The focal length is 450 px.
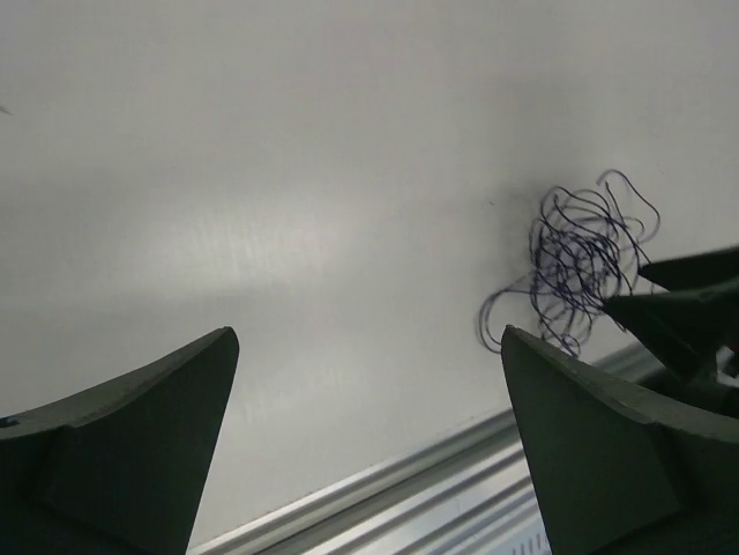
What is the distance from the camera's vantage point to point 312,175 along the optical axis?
1.016ft

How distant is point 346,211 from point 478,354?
173 millimetres

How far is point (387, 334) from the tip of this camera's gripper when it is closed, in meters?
0.200

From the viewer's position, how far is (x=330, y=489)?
33.7 cm

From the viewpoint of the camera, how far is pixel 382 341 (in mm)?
346

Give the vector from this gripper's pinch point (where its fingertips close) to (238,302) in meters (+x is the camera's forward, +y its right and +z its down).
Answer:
(0.144, -0.077, -0.009)

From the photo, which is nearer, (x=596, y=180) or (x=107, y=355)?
(x=107, y=355)

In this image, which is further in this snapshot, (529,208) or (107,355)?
(529,208)

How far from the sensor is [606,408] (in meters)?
0.081

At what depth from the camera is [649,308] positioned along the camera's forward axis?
324mm

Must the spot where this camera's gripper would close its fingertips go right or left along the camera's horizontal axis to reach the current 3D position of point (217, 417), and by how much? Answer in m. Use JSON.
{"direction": "left", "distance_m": 0.040}

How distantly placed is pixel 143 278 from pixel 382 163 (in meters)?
0.182

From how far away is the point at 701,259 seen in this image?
0.347 m

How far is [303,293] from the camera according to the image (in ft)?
1.027

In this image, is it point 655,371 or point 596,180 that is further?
point 655,371

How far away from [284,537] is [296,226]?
0.223 m

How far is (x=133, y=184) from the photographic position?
0.261m

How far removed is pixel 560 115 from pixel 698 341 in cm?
23.4

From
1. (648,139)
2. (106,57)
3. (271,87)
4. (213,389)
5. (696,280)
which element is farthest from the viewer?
(648,139)

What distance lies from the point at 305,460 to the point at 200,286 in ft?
0.478

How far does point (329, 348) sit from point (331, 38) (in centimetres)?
21.8

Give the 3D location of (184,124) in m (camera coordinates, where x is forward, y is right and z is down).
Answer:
(0.271, -0.106, -0.101)

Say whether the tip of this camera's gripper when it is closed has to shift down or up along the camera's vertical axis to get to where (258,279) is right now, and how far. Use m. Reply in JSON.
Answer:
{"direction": "up", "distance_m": 0.025}

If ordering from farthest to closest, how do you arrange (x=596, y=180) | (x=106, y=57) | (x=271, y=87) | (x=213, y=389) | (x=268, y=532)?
(x=596, y=180)
(x=268, y=532)
(x=271, y=87)
(x=106, y=57)
(x=213, y=389)

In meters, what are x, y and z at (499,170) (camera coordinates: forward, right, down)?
(0.385, 0.122, -0.104)

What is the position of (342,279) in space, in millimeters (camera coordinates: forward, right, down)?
(326, -13, -8)

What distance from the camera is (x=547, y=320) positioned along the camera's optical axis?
0.428 m
